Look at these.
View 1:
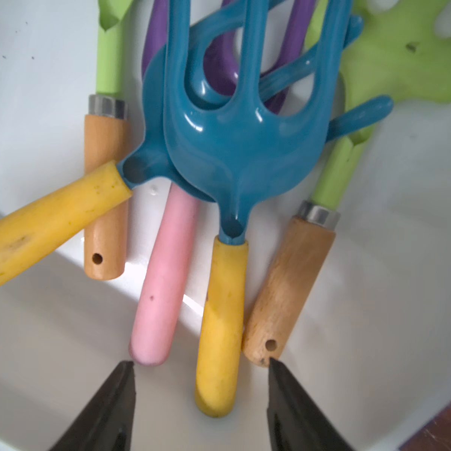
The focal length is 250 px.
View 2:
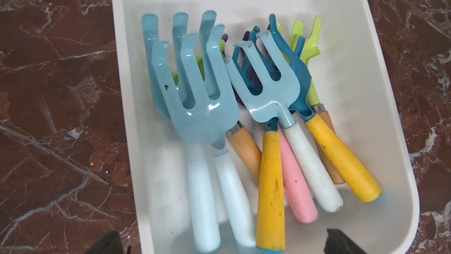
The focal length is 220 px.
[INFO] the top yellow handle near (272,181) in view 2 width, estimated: 0.9 inches
